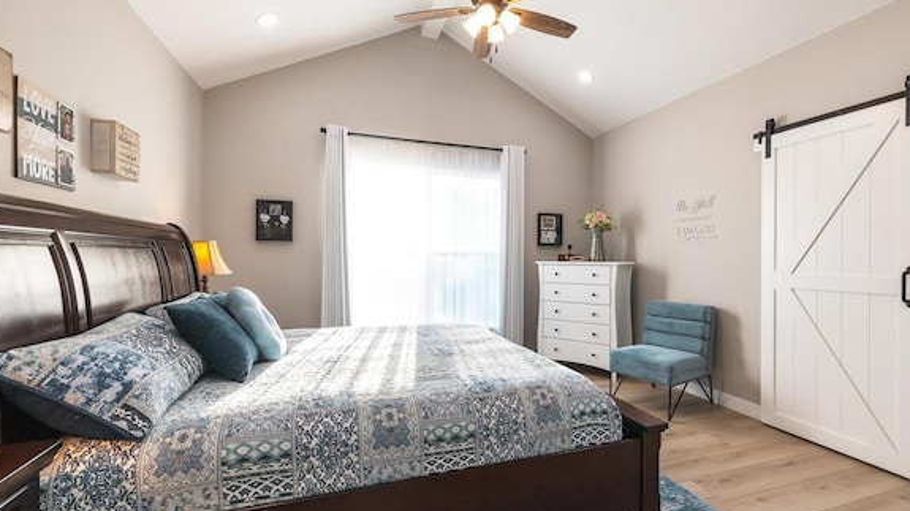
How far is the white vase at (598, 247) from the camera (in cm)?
462.9
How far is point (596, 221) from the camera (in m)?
4.488
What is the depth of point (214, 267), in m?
3.061
